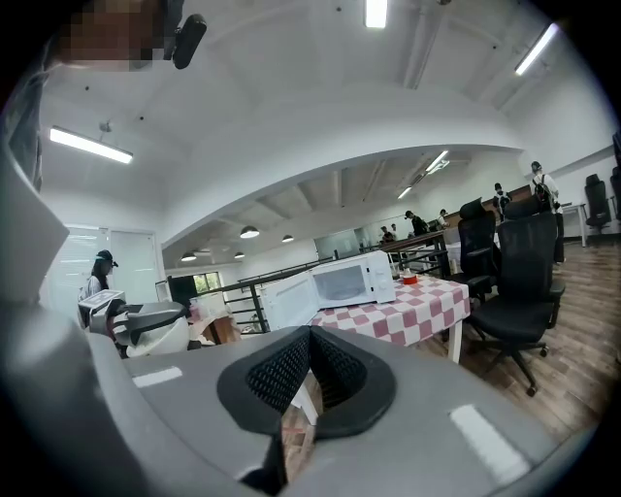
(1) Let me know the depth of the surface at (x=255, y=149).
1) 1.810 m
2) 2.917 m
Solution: 1) 1.810 m
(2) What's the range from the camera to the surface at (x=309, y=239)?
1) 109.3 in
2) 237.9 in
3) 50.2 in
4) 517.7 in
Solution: 2) 237.9 in
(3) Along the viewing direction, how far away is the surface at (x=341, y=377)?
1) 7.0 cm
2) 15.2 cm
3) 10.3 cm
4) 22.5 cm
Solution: 1) 7.0 cm
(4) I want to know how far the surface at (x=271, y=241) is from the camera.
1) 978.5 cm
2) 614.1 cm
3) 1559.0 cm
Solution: 2) 614.1 cm
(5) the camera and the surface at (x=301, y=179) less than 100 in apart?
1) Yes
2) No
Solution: 1) Yes
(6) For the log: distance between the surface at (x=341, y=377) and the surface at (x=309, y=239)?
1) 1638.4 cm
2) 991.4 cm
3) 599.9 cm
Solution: 3) 599.9 cm
